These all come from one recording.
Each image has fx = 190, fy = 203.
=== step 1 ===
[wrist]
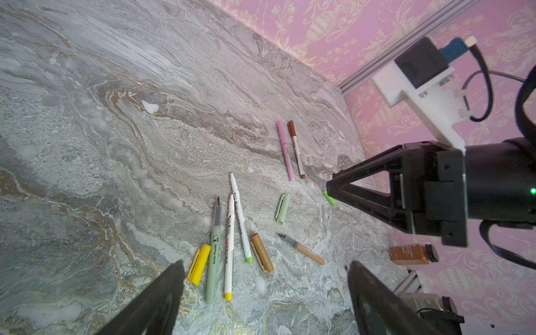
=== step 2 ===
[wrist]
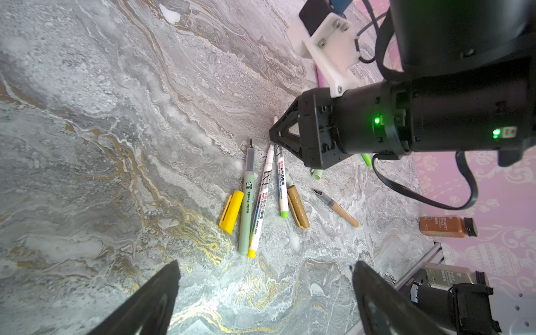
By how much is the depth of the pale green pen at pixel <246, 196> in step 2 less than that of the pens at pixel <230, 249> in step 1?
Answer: 5.0 cm.
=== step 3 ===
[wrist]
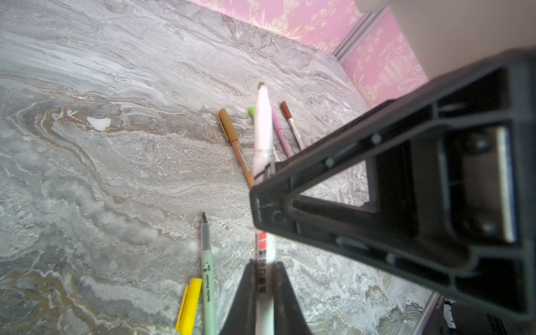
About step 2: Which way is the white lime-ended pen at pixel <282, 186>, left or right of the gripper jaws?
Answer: Right.
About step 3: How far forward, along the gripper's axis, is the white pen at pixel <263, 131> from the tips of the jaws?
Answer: Roughly 2.1 cm.
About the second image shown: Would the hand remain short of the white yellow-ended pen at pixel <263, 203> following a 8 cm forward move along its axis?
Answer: Yep.
